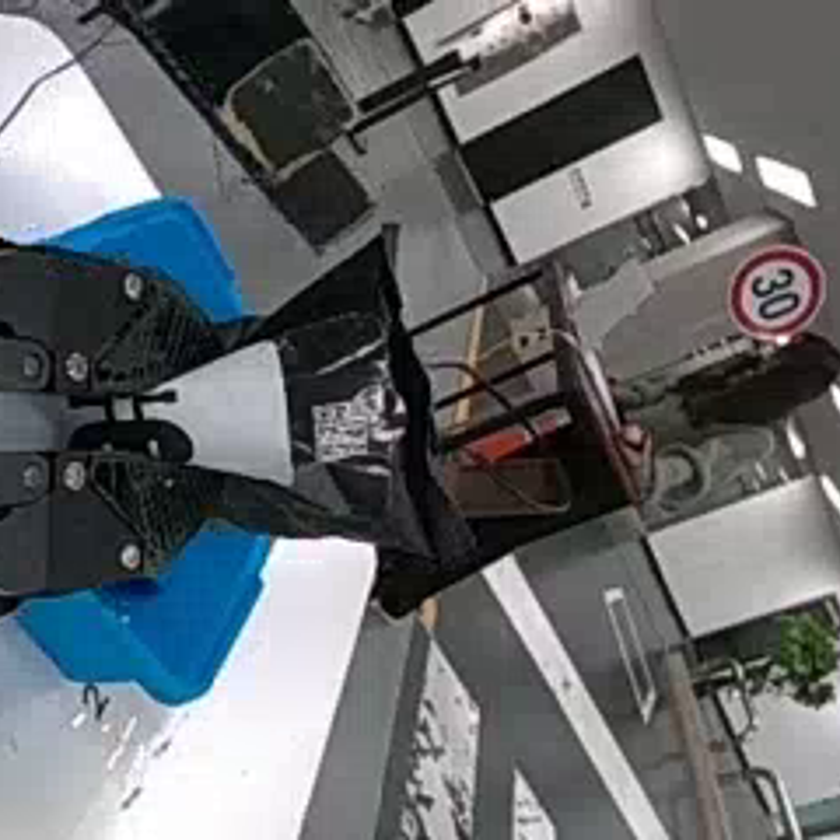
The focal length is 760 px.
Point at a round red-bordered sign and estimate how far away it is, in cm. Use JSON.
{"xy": [778, 285], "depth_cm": 342.3}
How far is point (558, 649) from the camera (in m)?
4.27
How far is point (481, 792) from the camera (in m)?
2.65
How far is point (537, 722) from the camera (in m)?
3.44
